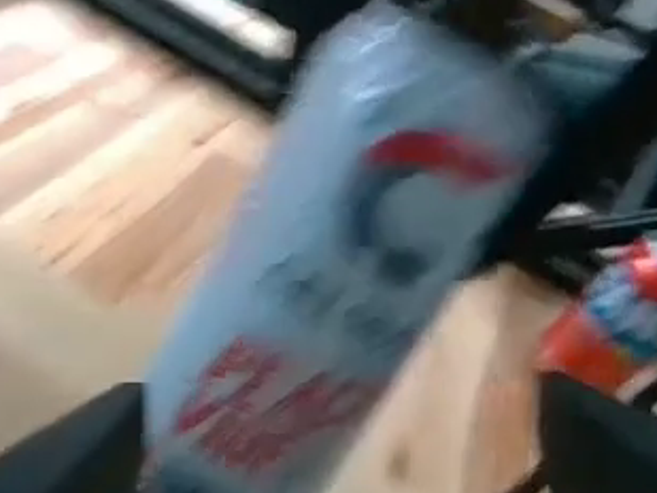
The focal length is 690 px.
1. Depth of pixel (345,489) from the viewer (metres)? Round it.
0.30 metres from the camera.
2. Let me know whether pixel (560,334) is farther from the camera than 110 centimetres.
No
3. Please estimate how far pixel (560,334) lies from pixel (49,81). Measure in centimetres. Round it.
Roughly 42 centimetres in a straight line.
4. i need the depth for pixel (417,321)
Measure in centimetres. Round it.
Its depth is about 15 centimetres.
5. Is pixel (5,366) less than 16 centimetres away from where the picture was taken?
No
